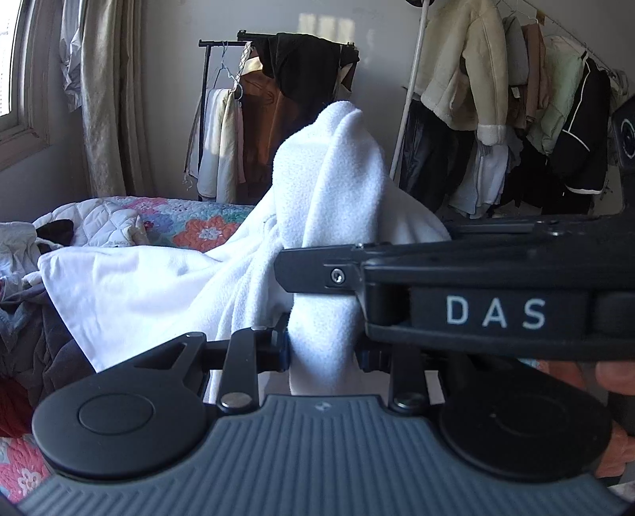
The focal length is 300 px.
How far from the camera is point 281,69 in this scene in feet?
2.914

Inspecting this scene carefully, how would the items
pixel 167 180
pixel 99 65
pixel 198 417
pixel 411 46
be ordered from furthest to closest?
1. pixel 167 180
2. pixel 411 46
3. pixel 99 65
4. pixel 198 417

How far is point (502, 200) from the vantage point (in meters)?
1.317

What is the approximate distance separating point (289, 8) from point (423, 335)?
1470mm

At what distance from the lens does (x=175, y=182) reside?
4.622ft

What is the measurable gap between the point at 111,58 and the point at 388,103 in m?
1.281

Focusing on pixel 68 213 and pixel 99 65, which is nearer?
pixel 68 213

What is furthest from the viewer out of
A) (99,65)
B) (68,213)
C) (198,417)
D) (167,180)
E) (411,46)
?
(167,180)

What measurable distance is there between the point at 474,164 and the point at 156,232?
1.269m

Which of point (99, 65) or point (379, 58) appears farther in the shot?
point (379, 58)

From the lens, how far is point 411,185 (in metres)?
1.152

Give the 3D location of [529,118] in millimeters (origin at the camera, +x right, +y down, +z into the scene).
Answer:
(796, -486, 843)

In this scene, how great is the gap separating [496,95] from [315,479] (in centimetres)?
110.8

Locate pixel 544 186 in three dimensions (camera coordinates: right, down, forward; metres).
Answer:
(1.202, -0.318, 1.233)

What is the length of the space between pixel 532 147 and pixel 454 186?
1.600ft

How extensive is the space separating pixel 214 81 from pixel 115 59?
1.597 ft

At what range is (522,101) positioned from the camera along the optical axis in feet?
2.777

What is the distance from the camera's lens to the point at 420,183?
114.6 centimetres

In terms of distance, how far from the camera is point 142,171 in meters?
1.269

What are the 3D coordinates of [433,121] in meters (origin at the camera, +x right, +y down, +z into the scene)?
(0.452, -0.497, 1.050)

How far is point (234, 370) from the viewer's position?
2.83 inches

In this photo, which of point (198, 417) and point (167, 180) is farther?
point (167, 180)

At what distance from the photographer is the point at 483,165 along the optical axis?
1.163m
